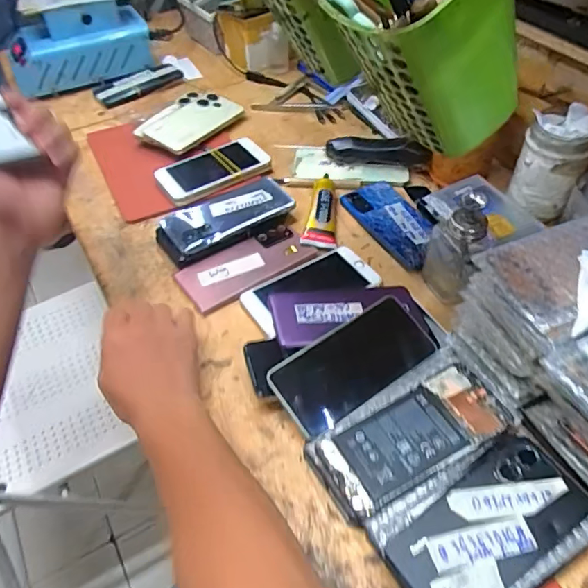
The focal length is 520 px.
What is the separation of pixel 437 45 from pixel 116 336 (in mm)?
332

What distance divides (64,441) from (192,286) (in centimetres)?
37.1

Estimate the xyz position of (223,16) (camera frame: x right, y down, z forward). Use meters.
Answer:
(-0.122, -0.480, 0.906)

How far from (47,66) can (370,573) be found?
86.1 cm

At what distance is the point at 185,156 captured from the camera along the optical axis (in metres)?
0.729

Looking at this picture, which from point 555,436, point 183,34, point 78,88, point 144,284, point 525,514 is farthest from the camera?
point 183,34

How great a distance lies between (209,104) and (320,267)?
37.6 centimetres

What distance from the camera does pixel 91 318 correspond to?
901mm

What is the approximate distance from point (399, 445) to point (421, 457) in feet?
0.064

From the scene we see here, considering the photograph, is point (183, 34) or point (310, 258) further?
point (183, 34)

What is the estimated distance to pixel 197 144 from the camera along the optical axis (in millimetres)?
767

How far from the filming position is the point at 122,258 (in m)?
0.624

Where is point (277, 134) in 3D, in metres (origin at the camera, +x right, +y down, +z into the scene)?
(-0.027, -0.246, 0.808)

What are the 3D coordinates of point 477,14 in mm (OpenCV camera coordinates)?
(90, -137, 261)

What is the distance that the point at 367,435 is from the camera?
1.437 ft

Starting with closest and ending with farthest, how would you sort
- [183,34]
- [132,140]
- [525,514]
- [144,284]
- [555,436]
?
[525,514], [555,436], [144,284], [132,140], [183,34]

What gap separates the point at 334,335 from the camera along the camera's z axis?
0.501 m

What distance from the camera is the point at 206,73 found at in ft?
3.145

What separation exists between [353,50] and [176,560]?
311 millimetres

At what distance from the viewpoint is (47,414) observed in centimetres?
79.1

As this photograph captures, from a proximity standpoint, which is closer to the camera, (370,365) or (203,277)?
(370,365)

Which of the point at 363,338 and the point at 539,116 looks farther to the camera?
the point at 539,116

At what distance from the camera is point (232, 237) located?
0.624 m
